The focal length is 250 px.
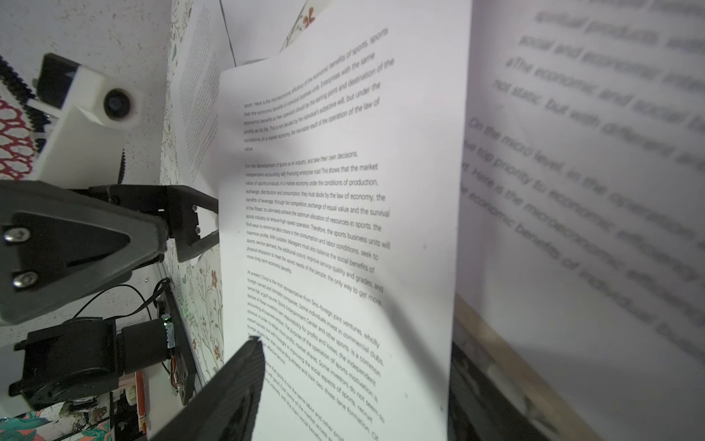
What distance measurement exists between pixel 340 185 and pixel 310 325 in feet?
0.277

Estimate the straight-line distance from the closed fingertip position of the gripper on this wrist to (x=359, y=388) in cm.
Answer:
4.8

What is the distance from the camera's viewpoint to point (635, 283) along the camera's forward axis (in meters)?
0.061

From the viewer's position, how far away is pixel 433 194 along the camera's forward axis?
0.311ft

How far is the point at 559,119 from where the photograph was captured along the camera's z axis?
0.070 m

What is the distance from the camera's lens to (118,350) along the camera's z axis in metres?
0.340

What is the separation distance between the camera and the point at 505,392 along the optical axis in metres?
0.082

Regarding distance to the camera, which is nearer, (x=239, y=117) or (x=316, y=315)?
(x=316, y=315)

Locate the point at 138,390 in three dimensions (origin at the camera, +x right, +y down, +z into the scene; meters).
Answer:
(-0.573, 0.446, 0.665)

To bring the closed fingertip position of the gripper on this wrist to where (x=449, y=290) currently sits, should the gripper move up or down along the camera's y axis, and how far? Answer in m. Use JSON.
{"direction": "up", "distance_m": 0.024}

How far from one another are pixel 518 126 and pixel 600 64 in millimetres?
21

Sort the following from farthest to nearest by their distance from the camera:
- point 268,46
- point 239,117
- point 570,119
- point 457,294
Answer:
point 239,117
point 268,46
point 457,294
point 570,119

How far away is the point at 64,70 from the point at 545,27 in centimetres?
25.6

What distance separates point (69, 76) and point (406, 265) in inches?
9.24

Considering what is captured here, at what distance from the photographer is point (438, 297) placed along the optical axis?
96 millimetres

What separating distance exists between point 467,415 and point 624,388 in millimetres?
39

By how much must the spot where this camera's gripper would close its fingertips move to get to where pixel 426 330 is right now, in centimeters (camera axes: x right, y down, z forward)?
(3.2, -0.6, 0.6)

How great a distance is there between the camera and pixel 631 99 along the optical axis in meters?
0.061

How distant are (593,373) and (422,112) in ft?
0.297

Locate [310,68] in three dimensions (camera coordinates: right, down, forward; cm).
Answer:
(-2.3, -8.0, 14.4)

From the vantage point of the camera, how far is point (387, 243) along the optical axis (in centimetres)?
11.0

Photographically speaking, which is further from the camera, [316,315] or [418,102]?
[316,315]

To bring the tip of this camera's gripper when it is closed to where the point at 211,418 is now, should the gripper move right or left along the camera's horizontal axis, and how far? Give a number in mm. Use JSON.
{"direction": "left", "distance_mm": 33}

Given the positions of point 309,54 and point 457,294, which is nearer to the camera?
point 457,294

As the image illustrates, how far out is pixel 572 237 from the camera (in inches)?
2.72

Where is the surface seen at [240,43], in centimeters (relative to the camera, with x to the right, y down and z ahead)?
(-9.7, -14.1, 21.7)

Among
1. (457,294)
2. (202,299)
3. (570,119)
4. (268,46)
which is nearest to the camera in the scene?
(570,119)
